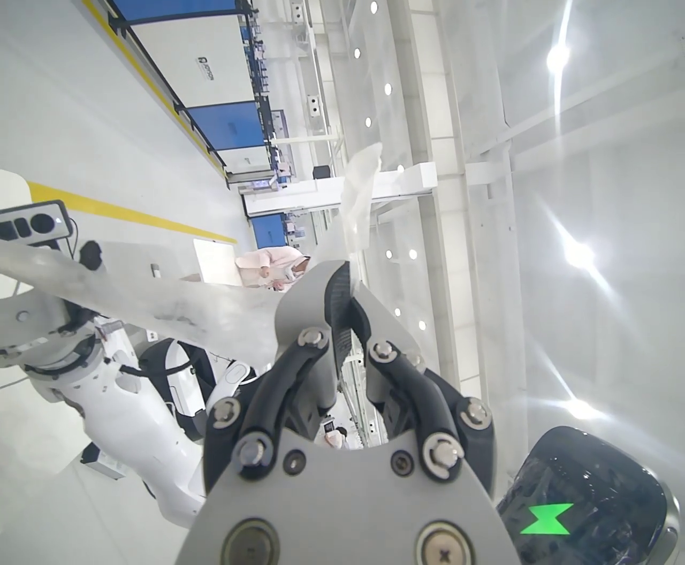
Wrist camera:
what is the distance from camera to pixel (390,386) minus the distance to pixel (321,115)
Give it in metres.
Roughly -6.11m

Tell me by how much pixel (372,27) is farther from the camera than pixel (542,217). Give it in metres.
Roughly 1.27m

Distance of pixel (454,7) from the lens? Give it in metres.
Roughly 4.22m

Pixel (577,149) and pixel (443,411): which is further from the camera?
Pixel (577,149)

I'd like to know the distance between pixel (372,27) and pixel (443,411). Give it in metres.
Roughly 7.57m

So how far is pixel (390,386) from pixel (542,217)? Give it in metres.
Roughly 5.01m

